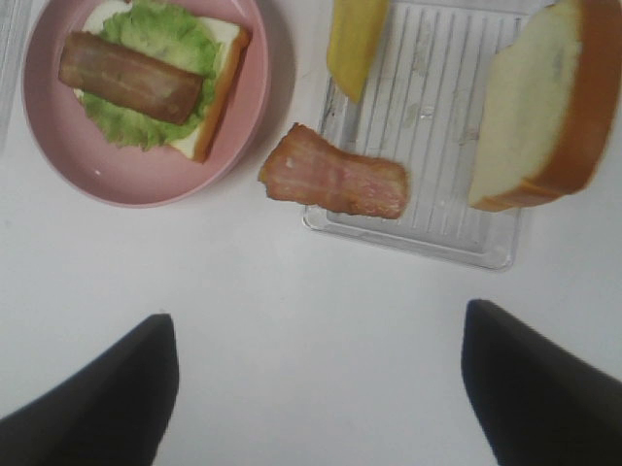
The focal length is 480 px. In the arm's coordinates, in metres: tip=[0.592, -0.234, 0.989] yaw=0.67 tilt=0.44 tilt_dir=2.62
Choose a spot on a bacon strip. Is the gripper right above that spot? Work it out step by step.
Bacon strip: pixel (307, 172)
Going straight down, the gripper lands at: (358, 271)
Error right in the picture ≈ -0.027 m
Error up in the picture ≈ 0.065 m
Picture right, in the arm's axes = (cos(yaw), sin(yaw)) = (cos(0.67), sin(0.67)) = (0.784, 0.621)
Picture up, in the arm's axes = (-sin(yaw), cos(yaw)) = (-0.621, 0.784)
Move = error right × picture right + error up × picture up = -0.027 × (0.784, 0.621) + 0.065 × (-0.621, 0.784) = (-0.062, 0.034) m
Target = tip + move = (0.592, -0.234) + (-0.062, 0.034) = (0.530, -0.200) m
Distance to move = √((-0.062)² + 0.034²) = 0.071 m
Lined up (within 0.02 m)? 0.071 ≥ 0.02, so no
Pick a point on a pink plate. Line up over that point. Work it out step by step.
Pink plate: pixel (130, 177)
Going straight down, the gripper lands at: (358, 271)
Error right in the picture ≈ -0.180 m
Error up in the picture ≈ 0.071 m
Picture right, in the arm's axes = (cos(yaw), sin(yaw)) = (cos(0.67), sin(0.67)) = (0.784, 0.621)
Picture up, in the arm's axes = (-sin(yaw), cos(yaw)) = (-0.621, 0.784)
Move = error right × picture right + error up × picture up = -0.180 × (0.784, 0.621) + 0.071 × (-0.621, 0.784) = (-0.185, -0.056) m
Target = tip + move = (0.592, -0.234) + (-0.185, -0.056) = (0.407, -0.290) m
Distance to move = √((-0.185)² + (-0.056)²) = 0.193 m
Lined up before the move (within 0.02 m)? 0.193 ≥ 0.02, so no
